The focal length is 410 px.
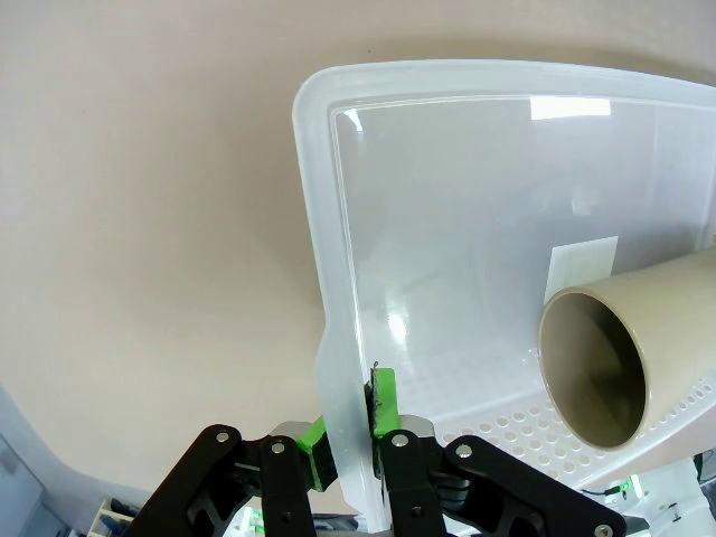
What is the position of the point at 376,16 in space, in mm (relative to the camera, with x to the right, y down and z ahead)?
(9, -126, 172)

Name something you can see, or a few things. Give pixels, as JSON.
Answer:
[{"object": "basket wall", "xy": [319, 213]}]

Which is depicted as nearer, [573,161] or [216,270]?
[573,161]

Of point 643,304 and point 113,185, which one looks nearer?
point 643,304

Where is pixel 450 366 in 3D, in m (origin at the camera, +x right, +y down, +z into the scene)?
(0.056, 0.056, 0.238)

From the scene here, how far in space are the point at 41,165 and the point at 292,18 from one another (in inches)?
7.77

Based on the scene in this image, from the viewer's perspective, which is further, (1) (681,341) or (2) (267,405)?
(2) (267,405)

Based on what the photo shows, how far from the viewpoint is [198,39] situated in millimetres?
178

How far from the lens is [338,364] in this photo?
11.6cm

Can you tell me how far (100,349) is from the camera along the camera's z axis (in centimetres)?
29.4

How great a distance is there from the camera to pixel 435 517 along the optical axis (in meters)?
0.07

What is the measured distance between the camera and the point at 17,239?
244 mm

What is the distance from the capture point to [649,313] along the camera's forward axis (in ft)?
0.50

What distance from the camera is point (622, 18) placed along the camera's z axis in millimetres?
157

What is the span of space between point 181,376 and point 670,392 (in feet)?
1.07

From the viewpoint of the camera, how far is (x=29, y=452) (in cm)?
204.8

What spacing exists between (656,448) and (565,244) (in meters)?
0.33

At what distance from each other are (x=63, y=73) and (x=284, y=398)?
0.28 metres
